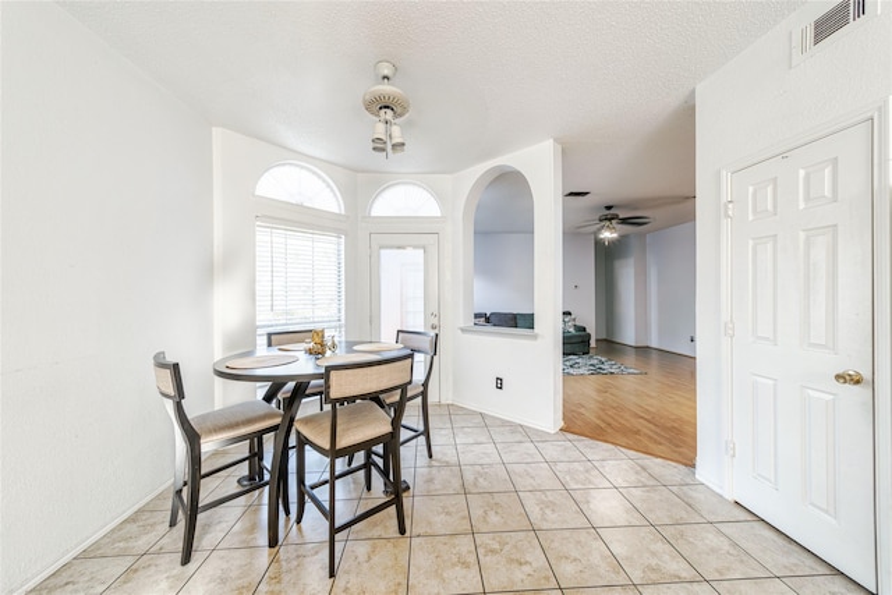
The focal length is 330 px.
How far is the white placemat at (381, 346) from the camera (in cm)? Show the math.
Endpoints: (352, 348), (403, 345)
Real size ~ 38.2 cm
Apparent size = sqrt((403 - 352)**2 + (348 - 345)**2) = 51 px
Depth = focal length * real size / apparent size = 330 * 38.2 / 51 = 247.2 cm
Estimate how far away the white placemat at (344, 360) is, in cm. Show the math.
Endpoints: (316, 362), (377, 355)
Real size ~ 38.2 cm
Apparent size = sqrt((377 - 316)**2 + (362 - 355)**2) = 61 px
Depth = focal length * real size / apparent size = 330 * 38.2 / 61 = 206.7 cm
